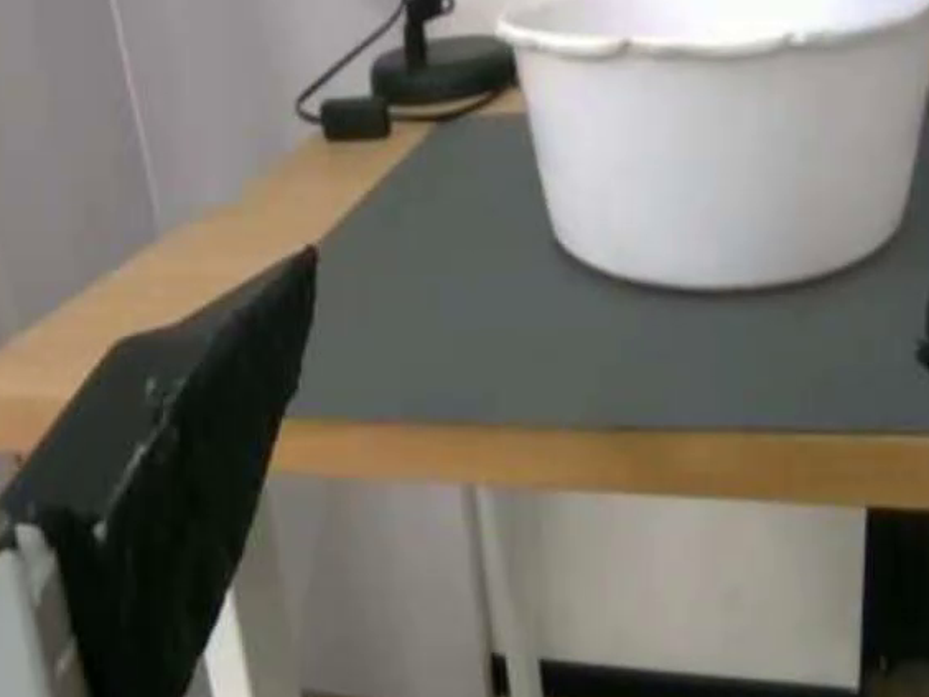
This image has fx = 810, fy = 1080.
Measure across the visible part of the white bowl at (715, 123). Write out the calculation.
Physical span ≈ 18.8 cm
Edges: (533, 137), (923, 109)
Span in pixels = √((923 - 533)² + (137 - 109)²) = 391 px
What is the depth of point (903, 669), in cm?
122.9
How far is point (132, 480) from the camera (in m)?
0.082
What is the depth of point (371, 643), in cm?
127.0
